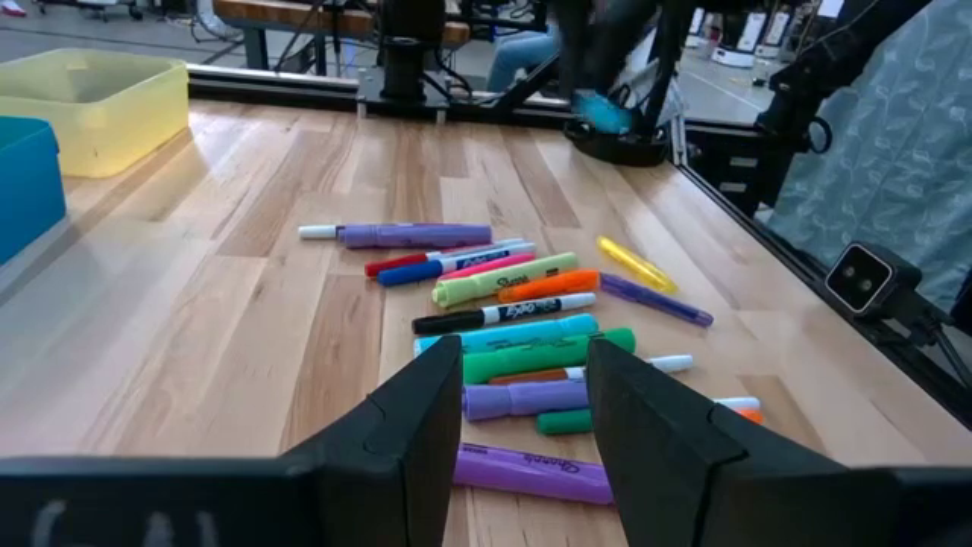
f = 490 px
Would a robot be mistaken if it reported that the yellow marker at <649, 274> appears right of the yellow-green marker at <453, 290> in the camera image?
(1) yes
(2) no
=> 2
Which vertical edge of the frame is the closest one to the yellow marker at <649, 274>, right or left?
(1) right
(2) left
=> 1
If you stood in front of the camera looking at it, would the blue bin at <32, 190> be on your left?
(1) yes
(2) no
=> 2
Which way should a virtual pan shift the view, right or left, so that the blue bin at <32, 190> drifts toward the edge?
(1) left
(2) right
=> 2
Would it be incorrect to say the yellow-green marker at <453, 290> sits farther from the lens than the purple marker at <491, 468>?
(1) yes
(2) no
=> 2
